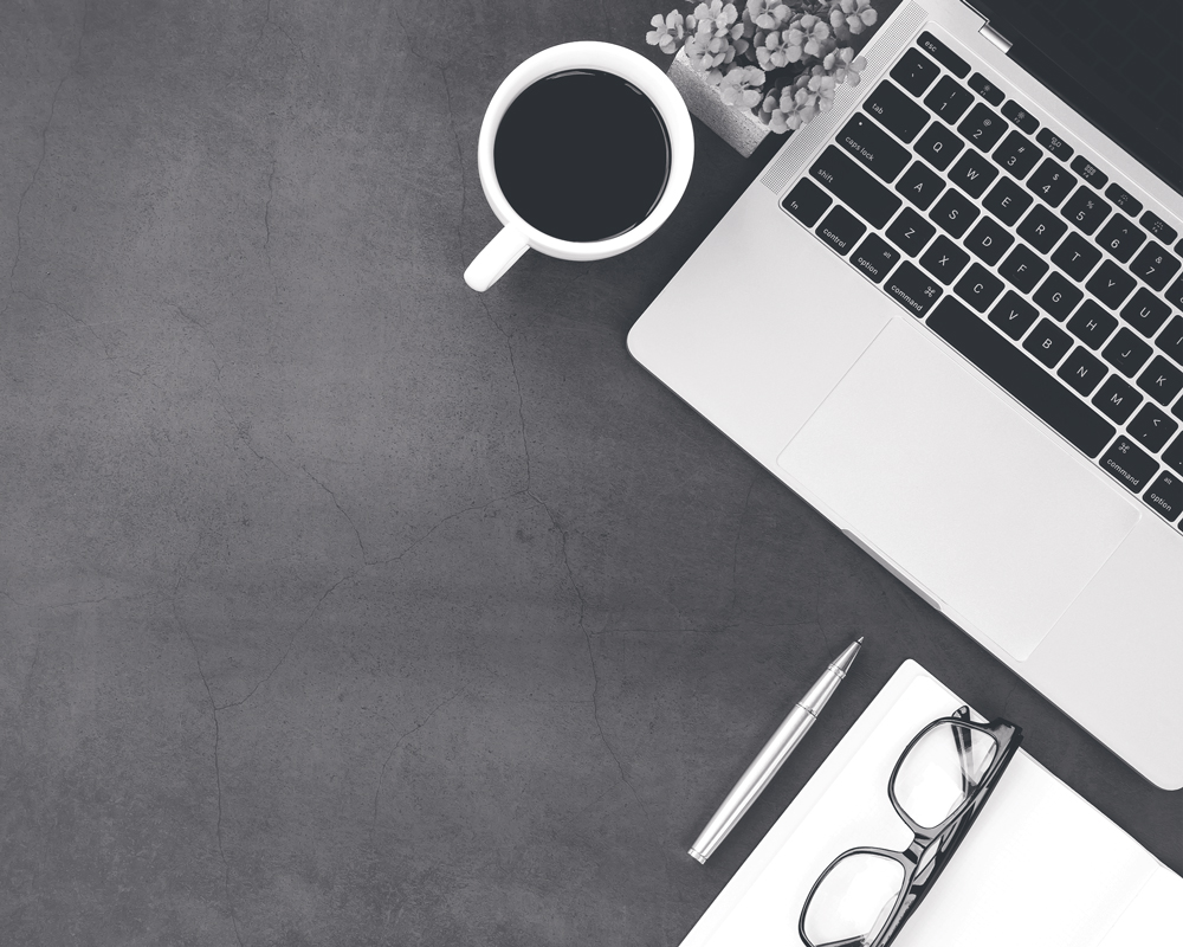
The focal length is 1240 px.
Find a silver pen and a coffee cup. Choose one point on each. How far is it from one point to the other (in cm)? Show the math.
Silver pen: pixel (773, 757), depth ≈ 56.2 cm
Coffee cup: pixel (580, 155), depth ≈ 51.3 cm
Offset across the image ≈ 27.5 cm
Depth offset = 56.2 - 51.3 = 4.9 cm
Total distance = √(offset across the image² + depth offset²) = √(27.5² + 4.9²) = 27.9 cm
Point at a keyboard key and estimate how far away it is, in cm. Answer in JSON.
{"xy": [1021, 375], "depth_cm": 54.2}
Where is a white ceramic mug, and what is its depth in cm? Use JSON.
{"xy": [532, 236], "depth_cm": 48.1}
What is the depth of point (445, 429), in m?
0.57
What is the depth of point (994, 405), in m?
0.55
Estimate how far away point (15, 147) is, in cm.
57.7
